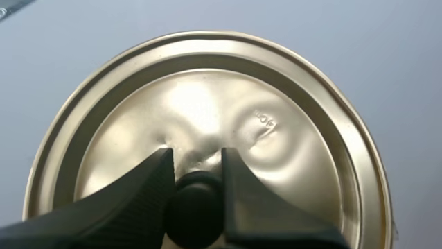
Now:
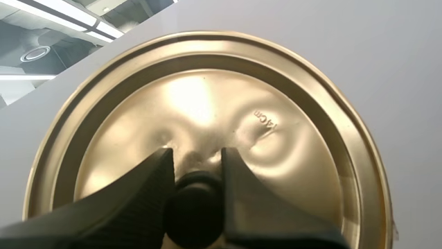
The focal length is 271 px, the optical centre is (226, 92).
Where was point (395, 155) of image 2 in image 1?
[362, 109]
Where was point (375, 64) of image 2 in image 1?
[347, 17]
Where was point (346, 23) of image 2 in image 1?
out of view
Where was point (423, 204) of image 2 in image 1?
[386, 155]
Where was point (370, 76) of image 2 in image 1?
[342, 29]
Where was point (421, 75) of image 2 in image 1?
[392, 29]
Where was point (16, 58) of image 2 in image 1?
out of view
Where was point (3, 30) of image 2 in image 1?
out of view
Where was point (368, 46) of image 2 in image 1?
out of view
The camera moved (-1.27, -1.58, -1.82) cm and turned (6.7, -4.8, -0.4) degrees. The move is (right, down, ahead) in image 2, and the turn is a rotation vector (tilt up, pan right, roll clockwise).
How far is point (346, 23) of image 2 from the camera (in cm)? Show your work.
Same point in image 1: out of view, so can't triangulate
Depth by eye: about 33.6 cm
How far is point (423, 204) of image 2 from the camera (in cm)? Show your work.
Same point in image 1: (386, 155)
Lens distortion: small
With the camera's turn undone = (386, 155) rotated by (-6.7, 4.8, 0.4) degrees = (424, 196)
Parallax in y = 196 - 204 = -8 px, too small to triangulate
Depth by eye: about 27.1 cm
